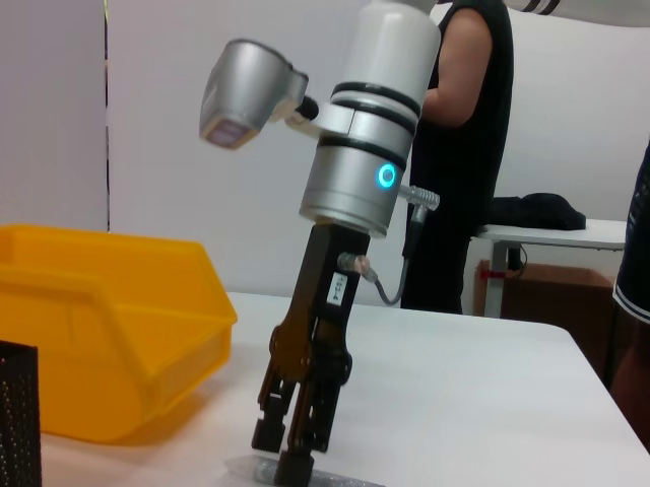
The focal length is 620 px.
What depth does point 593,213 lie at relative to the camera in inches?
98.98

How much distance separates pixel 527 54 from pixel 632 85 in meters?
0.417

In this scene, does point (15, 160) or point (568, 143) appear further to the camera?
point (568, 143)

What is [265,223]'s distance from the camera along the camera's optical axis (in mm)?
827

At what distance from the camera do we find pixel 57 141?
732 millimetres

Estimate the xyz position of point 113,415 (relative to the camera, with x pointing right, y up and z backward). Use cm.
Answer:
(-13.4, -11.1, -40.7)

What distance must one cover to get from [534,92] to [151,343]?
7.503ft

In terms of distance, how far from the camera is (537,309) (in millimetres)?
2323

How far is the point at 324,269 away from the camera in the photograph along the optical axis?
35.7 centimetres

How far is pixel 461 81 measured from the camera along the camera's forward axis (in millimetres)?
1276

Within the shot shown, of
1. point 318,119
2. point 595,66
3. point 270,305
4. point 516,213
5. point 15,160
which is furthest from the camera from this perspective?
point 595,66

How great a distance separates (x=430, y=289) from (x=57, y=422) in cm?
114.6

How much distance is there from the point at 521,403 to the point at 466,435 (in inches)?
3.47

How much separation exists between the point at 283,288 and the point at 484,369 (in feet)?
1.061

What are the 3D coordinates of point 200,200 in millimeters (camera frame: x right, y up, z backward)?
(-159, 62, -835)

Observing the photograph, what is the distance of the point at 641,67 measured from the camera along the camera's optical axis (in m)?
2.403

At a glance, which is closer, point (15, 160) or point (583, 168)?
point (15, 160)

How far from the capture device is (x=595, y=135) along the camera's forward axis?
2461 millimetres

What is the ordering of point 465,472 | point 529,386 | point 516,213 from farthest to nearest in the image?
point 516,213
point 529,386
point 465,472

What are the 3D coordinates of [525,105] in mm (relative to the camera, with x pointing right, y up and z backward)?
(822, 563, -2474)

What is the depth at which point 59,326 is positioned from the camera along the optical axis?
15.81 inches

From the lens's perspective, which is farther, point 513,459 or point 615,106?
point 615,106

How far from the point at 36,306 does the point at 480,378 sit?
1.260 feet
